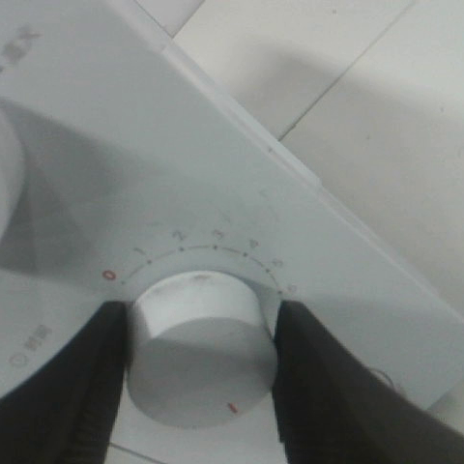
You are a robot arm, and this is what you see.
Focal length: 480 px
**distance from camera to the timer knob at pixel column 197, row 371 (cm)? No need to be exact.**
roughly 11 centimeters

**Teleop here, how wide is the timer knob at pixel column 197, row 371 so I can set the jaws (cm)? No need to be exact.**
roughly 3 centimeters

